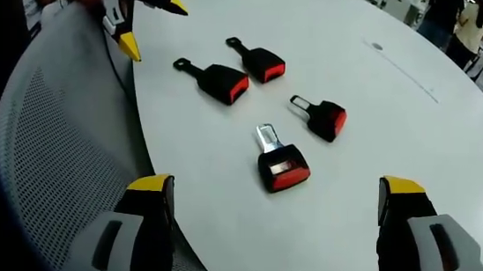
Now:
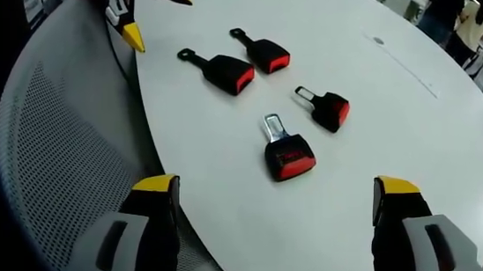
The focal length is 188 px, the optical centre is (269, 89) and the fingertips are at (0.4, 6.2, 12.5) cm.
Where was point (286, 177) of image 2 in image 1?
[279, 188]
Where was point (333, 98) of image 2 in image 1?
[329, 106]
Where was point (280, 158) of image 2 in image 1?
[273, 169]
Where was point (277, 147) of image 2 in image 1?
[271, 157]
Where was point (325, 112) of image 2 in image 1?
[321, 121]
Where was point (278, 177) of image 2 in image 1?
[272, 188]
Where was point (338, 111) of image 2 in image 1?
[335, 120]
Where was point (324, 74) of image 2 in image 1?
[322, 81]
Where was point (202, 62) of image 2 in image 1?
[197, 71]
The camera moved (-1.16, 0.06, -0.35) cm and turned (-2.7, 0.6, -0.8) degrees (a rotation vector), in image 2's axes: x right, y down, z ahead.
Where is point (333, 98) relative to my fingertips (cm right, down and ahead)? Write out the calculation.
In image 1: (329, 106)
Lens distortion: small
Without the rotation = (329, 106) rotated by (2.7, -0.6, 0.8) degrees = (326, 98)
Parallax in x = 326 - 333 = -7 px, too small to triangulate
Depth ≈ 27.4 cm
Right of the camera ≈ 9.8 cm
Down from the camera ≈ 1.4 cm
From the fingertips = (right, down, depth) - fingertips = (9.8, 1.4, 27.4) - (0.4, 6.2, 12.5) = (9.4, -4.8, 14.9) cm
Would the fingertips close on that exact spot? no
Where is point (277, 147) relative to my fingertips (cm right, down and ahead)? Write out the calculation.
In image 1: (271, 157)
Lens distortion: small
Without the rotation = (271, 157) rotated by (2.7, -0.6, 0.8) degrees = (268, 147)
Parallax in x = 268 - 277 = -9 px, too small to triangulate
Depth ≈ 21.5 cm
Right of the camera ≈ 1.0 cm
Down from the camera ≈ 6.9 cm
From the fingertips = (right, down, depth) - fingertips = (1.0, 6.9, 21.5) - (0.4, 6.2, 12.5) = (0.6, 0.7, 9.0) cm
Would the fingertips close on that exact spot? no
